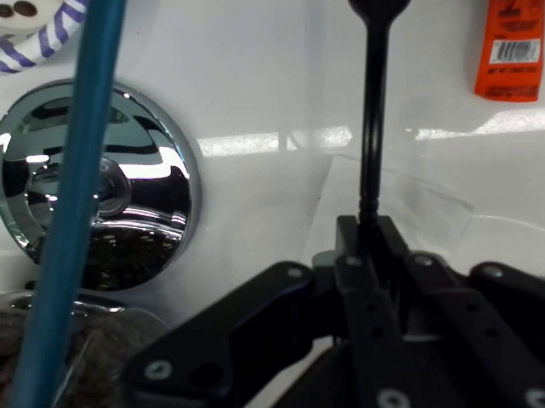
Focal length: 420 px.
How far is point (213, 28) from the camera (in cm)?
22.7
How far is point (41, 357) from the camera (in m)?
0.090
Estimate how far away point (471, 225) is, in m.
0.234
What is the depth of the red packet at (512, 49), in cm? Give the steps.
True size ≈ 2.9 cm
Endpoints: (483, 45), (542, 53)
Size in the image = √((542 − 483)² + (53 − 45)²) = 60 px
Distance from the camera = focal length × true size / size in the image = 420 × 2.9 / 60 = 20.3 cm
